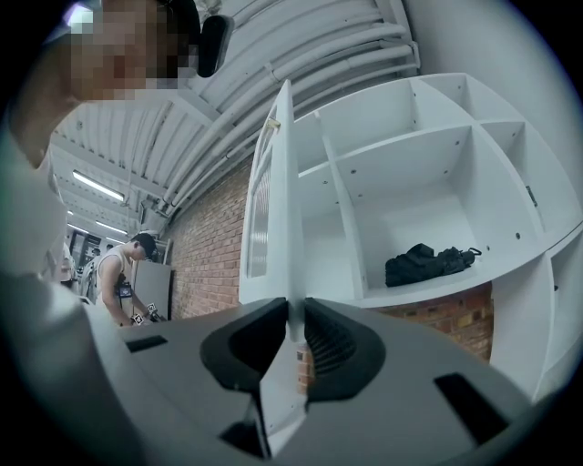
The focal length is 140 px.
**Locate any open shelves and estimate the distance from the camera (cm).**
(410, 209), 38 centimetres

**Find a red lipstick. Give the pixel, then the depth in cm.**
This photo doesn't show any red lipstick.

